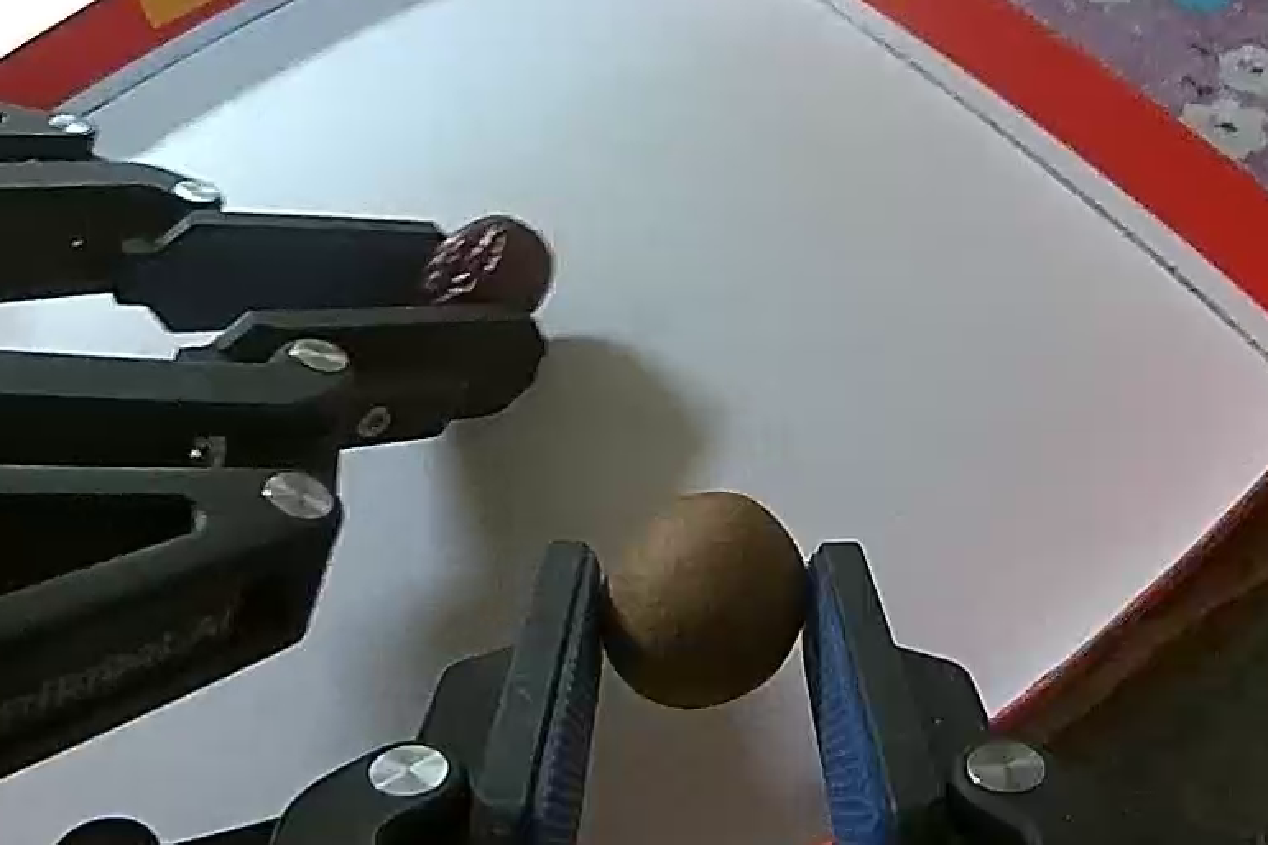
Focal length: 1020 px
open gripper how much for the round brown fruit seen at (x=706, y=594), in meters?
Answer:
0.025
